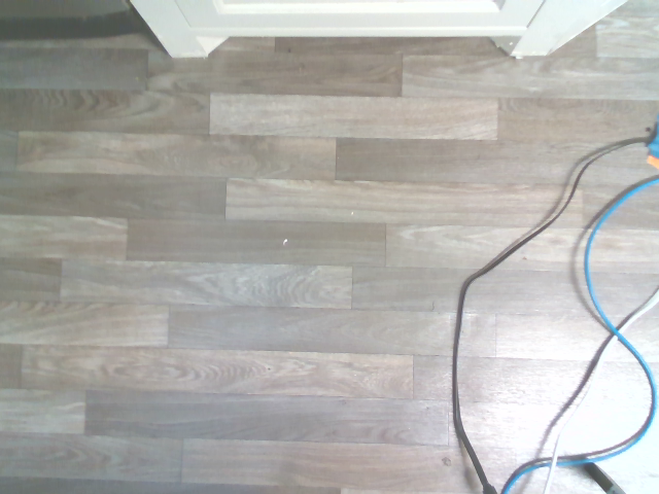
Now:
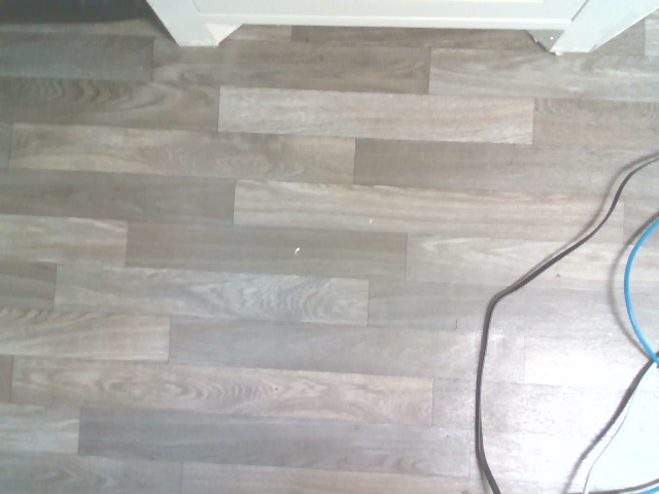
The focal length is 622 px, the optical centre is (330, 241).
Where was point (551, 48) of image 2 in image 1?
[511, 53]
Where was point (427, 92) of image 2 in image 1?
[401, 94]
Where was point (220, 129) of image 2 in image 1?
[212, 132]
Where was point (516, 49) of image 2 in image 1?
[480, 54]
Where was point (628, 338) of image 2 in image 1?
[590, 313]
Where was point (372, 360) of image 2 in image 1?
[356, 341]
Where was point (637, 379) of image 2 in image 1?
[600, 351]
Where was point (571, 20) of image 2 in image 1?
[527, 26]
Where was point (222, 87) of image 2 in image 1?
[212, 94]
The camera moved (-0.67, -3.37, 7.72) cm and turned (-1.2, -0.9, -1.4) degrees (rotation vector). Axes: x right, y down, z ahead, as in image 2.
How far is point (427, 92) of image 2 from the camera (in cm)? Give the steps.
Same point in image 1: (401, 94)
Lens distortion: small
Corrected for the turn = (401, 94) rotated by (1.2, 0.9, 1.4) degrees = (415, 82)
Disparity in x = 415 - 427 = -12 px
Pixels from centre = 415 - 330 = 85 px
Depth = (focal length * move right - pixels from centre * move ahead) / disparity = (622 * (-0.67) - 85 * 7.72) / (-12) = (-416.74 - 656.2) / (-12) = -1072.94 / (-12) = 89.4 cm
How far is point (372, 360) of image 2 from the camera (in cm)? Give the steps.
Same point in image 1: (356, 341)
Lens distortion: small
Corrected for the turn = (356, 341) rotated by (1.2, 0.9, 1.4) degrees = (363, 328)
Disparity in y = 328 - 360 = -32 px
Pixels from centre = 328 - 241 = 87 px
Depth = (focal length * move down - pixels from centre * move ahead) / disparity = (622 * (-3.37) - 87 * 7.72) / (-32) = (-2096.14 - 671.64) / (-32) = -2767.78 / (-32) = 86.5 cm
